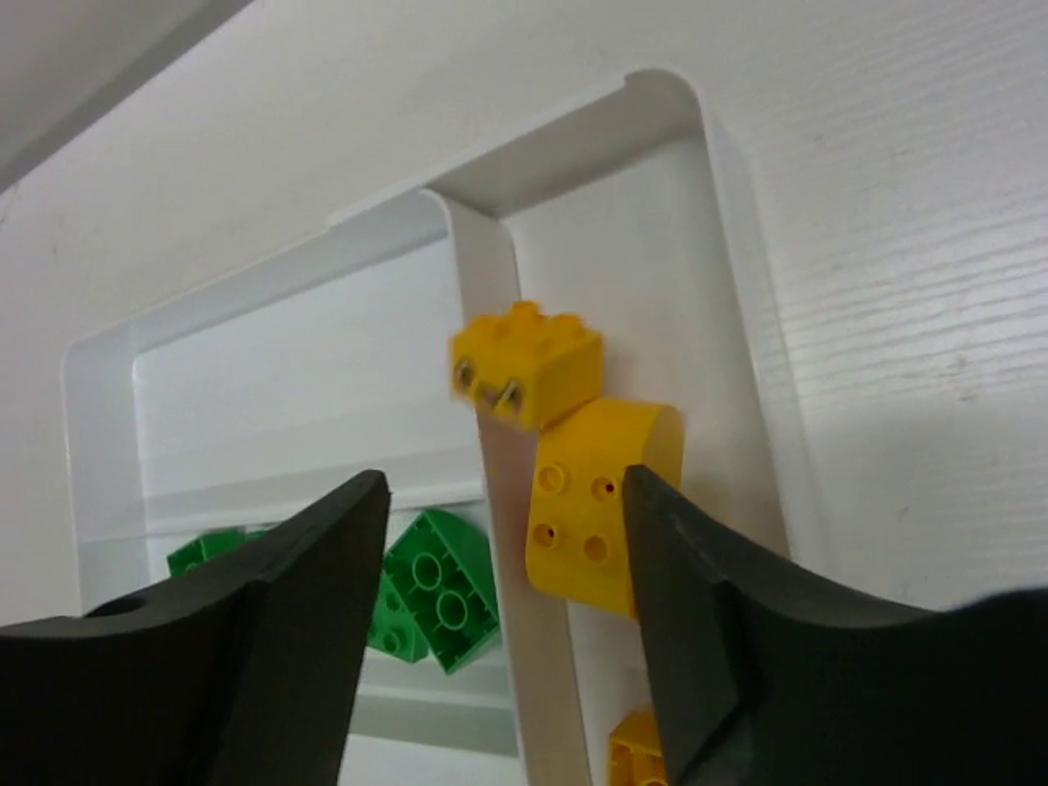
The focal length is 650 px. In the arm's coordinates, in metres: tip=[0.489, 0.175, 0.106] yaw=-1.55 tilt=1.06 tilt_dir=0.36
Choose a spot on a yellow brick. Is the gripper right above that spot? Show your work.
Yellow brick: pixel (577, 533)
Spot straight below the gripper: (573, 476)
Gap right in the image ≈ 0.001 m
Gap up in the image ≈ -0.016 m
Image right, in the arm's axes = (cos(yaw), sin(yaw)) = (cos(-1.55), sin(-1.55)) = (0.021, -1.000)
Image up, in the arm's axes = (-sin(yaw), cos(yaw)) = (1.000, 0.021)
Move = gap right * image right + gap up * image up = 0.001 * (0.021, -1.000) + (-0.016) * (1.000, 0.021) = (-0.016, -0.001) m
New position = tip + move = (0.489, 0.175) + (-0.016, -0.001) = (0.473, 0.174) m
Length of the move = sqrt((-0.016)^2 + (-0.001)^2) = 0.016 m
Lined up (within 0.02 m)? 0.016 < 0.02, so yes
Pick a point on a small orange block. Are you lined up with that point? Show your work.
Small orange block: pixel (631, 762)
Spot straight below the gripper: (573, 476)
Gap right in the image ≈ 0.005 m
Gap up in the image ≈ -0.084 m
Image right, in the arm's axes = (cos(yaw), sin(yaw)) = (cos(-1.55), sin(-1.55)) = (0.021, -1.000)
Image up, in the arm's axes = (-sin(yaw), cos(yaw)) = (1.000, 0.021)
Move = gap right * image right + gap up * image up = 0.005 * (0.021, -1.000) + (-0.084) * (1.000, 0.021) = (-0.084, -0.007) m
New position = tip + move = (0.489, 0.175) + (-0.084, -0.007) = (0.405, 0.168) m
Length of the move = sqrt((-0.084)^2 + (-0.007)^2) = 0.084 m
Lined up (within 0.02 m)? 0.084 >= 0.02, so no
